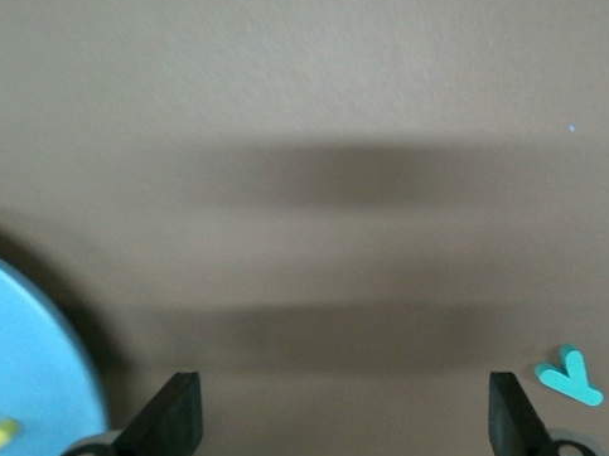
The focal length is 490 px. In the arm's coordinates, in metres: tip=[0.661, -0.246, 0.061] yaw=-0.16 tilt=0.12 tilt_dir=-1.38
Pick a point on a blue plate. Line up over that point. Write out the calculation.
Blue plate: pixel (33, 374)
Where the gripper would land: (348, 300)
Offset right in the image ≈ -0.145 m
Offset up in the image ≈ -0.026 m
Image right, in the arm's axes = (cos(yaw), sin(yaw)) = (cos(-0.16), sin(-0.16)) = (0.987, -0.159)
Image up, in the arm's axes = (-sin(yaw), cos(yaw)) = (0.159, 0.987)
Move = offset right · image right + offset up · image up = -0.145 · (0.987, -0.159) + (-0.026) · (0.159, 0.987) = (-0.147, -0.003) m
Goal = tip + move = (0.661, -0.246) + (-0.147, -0.003) = (0.514, -0.249) m
Distance to move = √((-0.147)² + (-0.003)²) = 0.147 m
Lined up before moving (within 0.02 m)? 0.147 ≥ 0.02, so no
